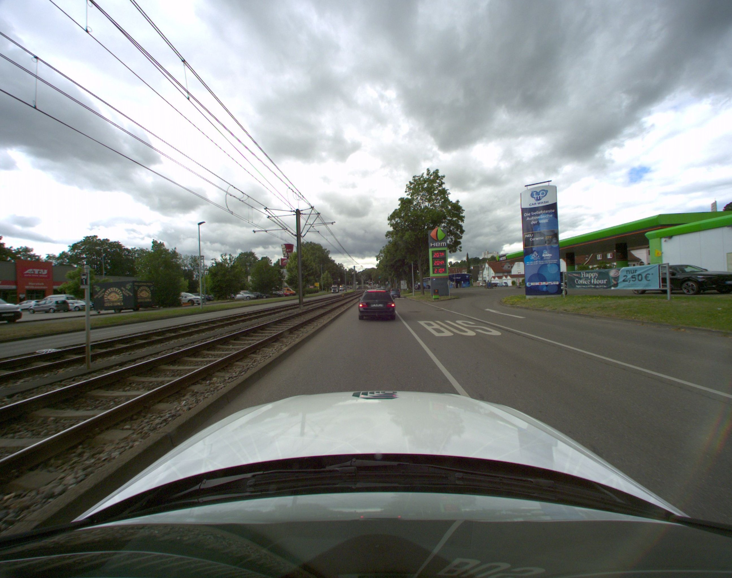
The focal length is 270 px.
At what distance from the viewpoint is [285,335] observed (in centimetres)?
864

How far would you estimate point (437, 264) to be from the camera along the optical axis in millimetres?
31179

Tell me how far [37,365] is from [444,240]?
30.4m

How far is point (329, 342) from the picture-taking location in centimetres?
762

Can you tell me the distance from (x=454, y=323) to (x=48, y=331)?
1918 centimetres

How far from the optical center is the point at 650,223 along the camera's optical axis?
21.0 metres

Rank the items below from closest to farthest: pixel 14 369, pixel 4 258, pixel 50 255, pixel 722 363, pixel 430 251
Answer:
1. pixel 722 363
2. pixel 14 369
3. pixel 4 258
4. pixel 430 251
5. pixel 50 255

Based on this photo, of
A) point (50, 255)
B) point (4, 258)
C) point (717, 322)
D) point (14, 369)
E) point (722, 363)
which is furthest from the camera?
point (50, 255)

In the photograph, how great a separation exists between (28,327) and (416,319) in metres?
19.1

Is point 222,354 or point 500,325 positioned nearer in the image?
point 222,354

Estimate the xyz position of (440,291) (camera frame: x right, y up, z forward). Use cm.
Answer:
(788, -44, 3086)

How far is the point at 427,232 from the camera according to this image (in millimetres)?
32284

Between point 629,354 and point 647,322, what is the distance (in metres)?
4.50

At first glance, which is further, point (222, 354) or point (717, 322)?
point (717, 322)

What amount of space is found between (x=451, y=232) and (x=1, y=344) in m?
35.4

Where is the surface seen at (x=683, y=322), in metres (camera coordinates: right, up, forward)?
(8.99, -0.99, 7.90)

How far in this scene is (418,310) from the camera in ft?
59.2

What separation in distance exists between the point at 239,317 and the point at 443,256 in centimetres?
2258

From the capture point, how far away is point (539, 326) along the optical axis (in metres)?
9.59

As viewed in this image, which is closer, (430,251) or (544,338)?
(544,338)

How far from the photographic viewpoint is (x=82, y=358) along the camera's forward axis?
6.07 m

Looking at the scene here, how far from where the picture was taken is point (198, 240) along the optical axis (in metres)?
25.7

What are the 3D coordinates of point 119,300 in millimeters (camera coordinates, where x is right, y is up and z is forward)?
(-22165, -1143, 24086)
